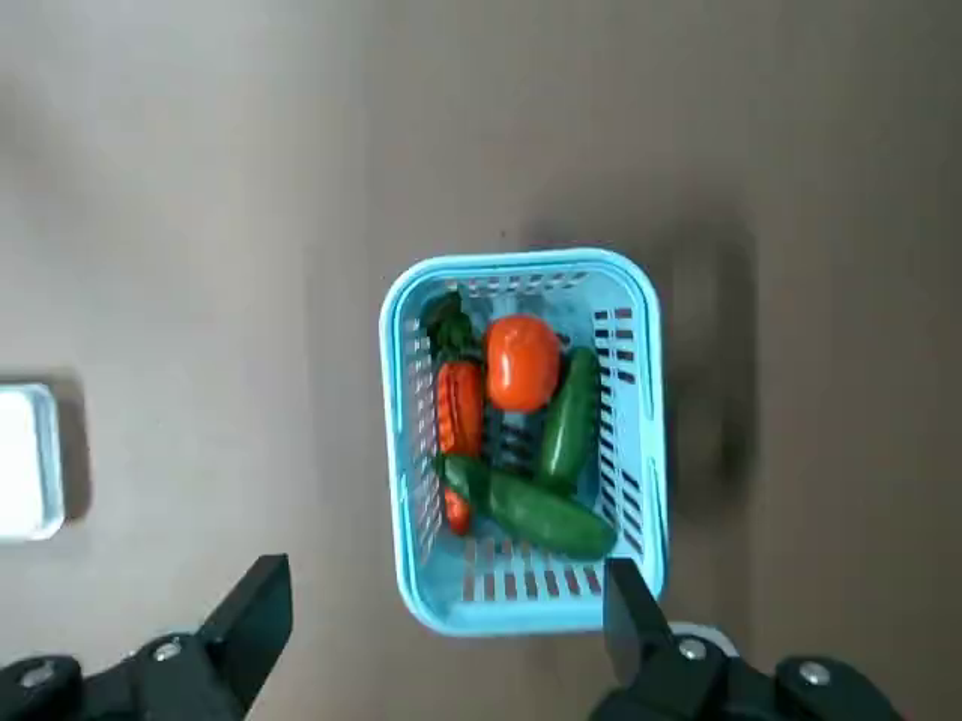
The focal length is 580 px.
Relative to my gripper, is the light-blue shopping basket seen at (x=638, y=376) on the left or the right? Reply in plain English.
To grasp the light-blue shopping basket seen at (x=638, y=376), the jaws have to slide right.
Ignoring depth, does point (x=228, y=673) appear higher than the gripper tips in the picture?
No.
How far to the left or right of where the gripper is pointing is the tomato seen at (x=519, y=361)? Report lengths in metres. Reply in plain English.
To be in line with the tomato seen at (x=519, y=361), the fingertips should slide 0.038 m right.
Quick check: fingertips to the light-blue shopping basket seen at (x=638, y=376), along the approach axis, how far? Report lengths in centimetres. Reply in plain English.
Depth-wise, along the approach, the light-blue shopping basket seen at (x=638, y=376) lies in front of the fingers by 28.1 cm.
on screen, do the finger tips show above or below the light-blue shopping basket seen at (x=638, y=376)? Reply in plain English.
The finger tips appear below the light-blue shopping basket seen at (x=638, y=376) in the picture.
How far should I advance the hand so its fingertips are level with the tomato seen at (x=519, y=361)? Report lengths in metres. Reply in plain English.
The axial distance from the jaws to the tomato seen at (x=519, y=361) is 0.334 m.
